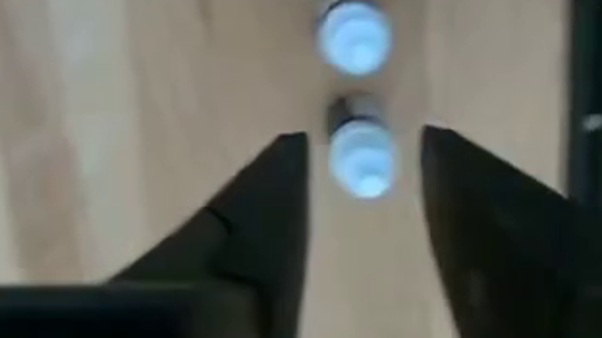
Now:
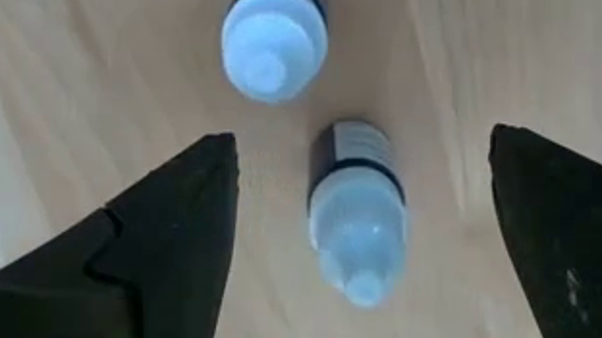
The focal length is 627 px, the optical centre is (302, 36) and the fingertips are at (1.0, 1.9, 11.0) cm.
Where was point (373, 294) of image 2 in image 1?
[375, 189]
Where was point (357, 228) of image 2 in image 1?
[369, 153]
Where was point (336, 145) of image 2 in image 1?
[354, 106]
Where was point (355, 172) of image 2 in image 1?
[367, 124]
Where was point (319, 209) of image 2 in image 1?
[341, 139]
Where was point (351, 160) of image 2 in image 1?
[365, 116]
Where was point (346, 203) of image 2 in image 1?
[364, 138]
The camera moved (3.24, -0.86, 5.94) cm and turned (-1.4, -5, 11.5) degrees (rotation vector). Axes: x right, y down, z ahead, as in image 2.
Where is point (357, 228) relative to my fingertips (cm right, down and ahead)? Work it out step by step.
Match in image 1: (369, 153)
Lens distortion: small
Corrected for the turn = (369, 153) rotated by (1.4, 5, -11.5) degrees = (445, 118)
Disparity in y = 118 - 228 = -110 px
Pixels from centre = 118 - 36 = 82 px
Depth = (focal length · move down - pixels from centre · move ahead) / disparity = (627 · (-0.86) - 82 · 5.94) / (-110) = (-539.22 - 487.08) / (-110) = -1026.3 / (-110) = 9.3 cm
Right of the camera = (x - centre x) · depth / focal length = (357 - 302) · 9.3 / 627 = 0.8 cm
Down from the camera = (y - centre y) · depth / focal length = (228 - 36) · 9.3 / 627 = 2.8 cm
Offset = (right, down, depth) - fingertips = (0.8, 2.8, 9.3) - (1.0, 1.9, 11.0) = (-0.2, 0.9, -1.7) cm
Between the fingers? yes
